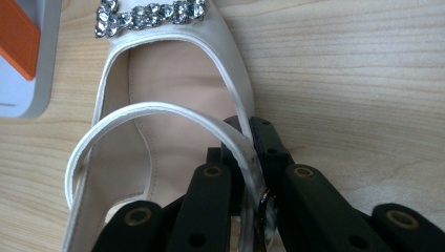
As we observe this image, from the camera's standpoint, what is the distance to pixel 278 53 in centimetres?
13.1

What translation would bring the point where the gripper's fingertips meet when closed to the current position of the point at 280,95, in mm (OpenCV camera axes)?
(25, -24, 18)

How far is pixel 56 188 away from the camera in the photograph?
17.7cm

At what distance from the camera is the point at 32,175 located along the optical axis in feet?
0.607

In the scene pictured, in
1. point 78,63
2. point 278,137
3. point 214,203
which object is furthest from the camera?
point 78,63

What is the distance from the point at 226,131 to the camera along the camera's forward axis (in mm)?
87

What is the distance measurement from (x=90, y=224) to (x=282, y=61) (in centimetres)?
12.5

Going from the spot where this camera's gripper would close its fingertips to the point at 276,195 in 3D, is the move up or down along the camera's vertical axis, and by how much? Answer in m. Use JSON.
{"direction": "down", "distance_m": 0.018}

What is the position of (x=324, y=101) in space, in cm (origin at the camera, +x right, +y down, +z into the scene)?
(5.5, -1.3, 12.3)

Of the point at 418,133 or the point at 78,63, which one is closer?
the point at 418,133

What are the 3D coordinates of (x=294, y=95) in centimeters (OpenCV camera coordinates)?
(4.1, -1.7, 12.8)

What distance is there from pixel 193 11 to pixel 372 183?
0.120m

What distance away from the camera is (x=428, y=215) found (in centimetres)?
10.7

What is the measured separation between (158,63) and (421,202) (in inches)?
6.51

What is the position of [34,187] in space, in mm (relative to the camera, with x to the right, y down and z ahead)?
(-153, 50, 184)

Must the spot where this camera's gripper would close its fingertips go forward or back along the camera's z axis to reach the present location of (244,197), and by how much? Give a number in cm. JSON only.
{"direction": "back", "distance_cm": 3.1}

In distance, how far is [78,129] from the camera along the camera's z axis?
174mm

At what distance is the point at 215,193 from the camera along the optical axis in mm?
64

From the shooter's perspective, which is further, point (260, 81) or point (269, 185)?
point (260, 81)

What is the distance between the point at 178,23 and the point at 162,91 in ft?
0.195

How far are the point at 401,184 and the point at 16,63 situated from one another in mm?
248

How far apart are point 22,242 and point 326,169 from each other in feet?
0.769

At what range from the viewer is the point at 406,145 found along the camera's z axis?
111 mm

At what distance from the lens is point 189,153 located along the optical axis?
5.53 inches

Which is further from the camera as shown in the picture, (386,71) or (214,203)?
(386,71)

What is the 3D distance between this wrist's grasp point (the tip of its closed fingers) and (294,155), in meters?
0.036

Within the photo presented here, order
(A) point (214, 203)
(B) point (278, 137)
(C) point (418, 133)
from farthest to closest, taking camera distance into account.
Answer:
1. (C) point (418, 133)
2. (B) point (278, 137)
3. (A) point (214, 203)
